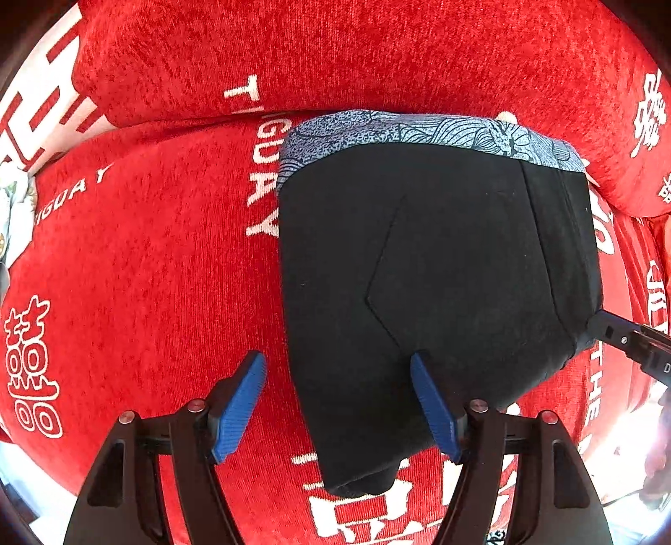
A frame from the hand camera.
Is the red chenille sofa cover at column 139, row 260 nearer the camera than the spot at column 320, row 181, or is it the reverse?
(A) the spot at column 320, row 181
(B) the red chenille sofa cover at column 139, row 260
(A)
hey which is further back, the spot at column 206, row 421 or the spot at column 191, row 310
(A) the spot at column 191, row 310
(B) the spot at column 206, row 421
(A)
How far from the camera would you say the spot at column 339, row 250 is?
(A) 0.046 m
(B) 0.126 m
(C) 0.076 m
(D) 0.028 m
(B)
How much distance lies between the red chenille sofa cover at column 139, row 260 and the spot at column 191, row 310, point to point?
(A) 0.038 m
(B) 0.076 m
(B)
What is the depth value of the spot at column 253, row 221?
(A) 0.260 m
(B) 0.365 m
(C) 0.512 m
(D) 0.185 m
(D)
